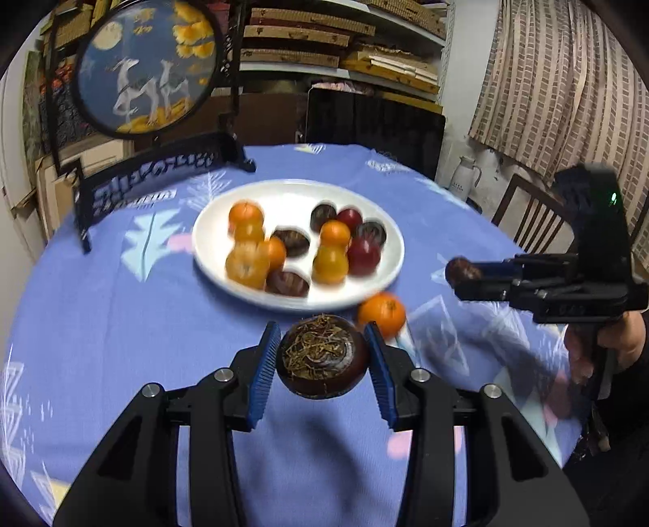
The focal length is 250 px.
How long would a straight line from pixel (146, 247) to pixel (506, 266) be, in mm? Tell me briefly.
Straight-line distance, pixel (146, 247) to pixel (506, 266): 414mm.

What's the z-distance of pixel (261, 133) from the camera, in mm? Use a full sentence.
Pixel (261, 133) sits 1100mm from the camera.

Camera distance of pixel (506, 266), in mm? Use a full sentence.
In camera coordinates, pixel (506, 266) has a depth of 179mm.

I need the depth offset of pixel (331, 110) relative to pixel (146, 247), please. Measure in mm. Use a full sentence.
Taking pixel (146, 247) as the reference, pixel (331, 110) is farther away by 798mm.

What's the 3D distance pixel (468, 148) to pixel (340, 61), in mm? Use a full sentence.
Pixel (468, 148) and pixel (340, 61) are 980mm apart.

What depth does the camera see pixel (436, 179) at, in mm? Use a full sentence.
Seen from the camera, pixel (436, 179) lies at a depth of 1608mm.

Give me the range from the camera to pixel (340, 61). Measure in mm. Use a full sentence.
Pixel (340, 61) lies at roughly 1028mm from the camera.

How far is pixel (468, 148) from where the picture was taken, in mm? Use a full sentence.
The picture puts pixel (468, 148) at a depth of 1314mm.

